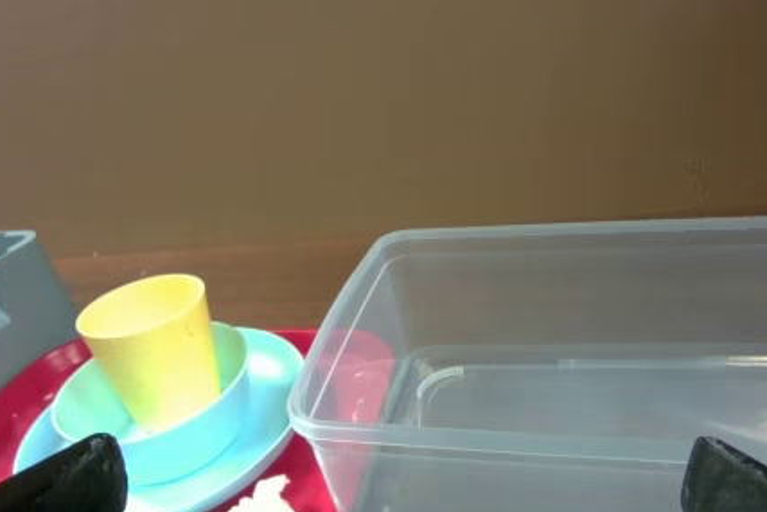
<question>Suppose the photo fades out column by column, beginning on the right. Is the cup gone before the middle of the picture?</question>
<answer>no</answer>
<question>Moving the cup the least distance sideways to touch a side border, which border, left or right, would it touch?</question>
<answer>left</answer>
